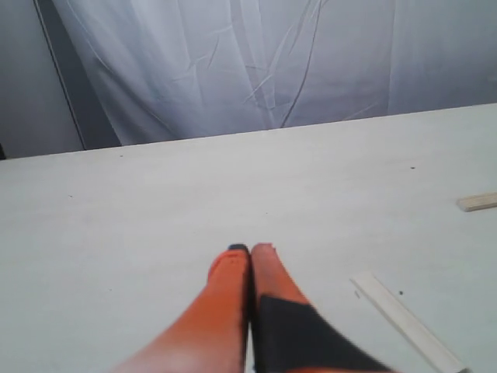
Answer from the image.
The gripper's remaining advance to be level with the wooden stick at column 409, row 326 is 15cm.
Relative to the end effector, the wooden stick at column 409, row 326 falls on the right.
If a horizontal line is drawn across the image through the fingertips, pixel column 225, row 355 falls below it.
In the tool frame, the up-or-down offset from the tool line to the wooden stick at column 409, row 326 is 16cm down.
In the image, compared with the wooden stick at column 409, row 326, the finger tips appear higher.
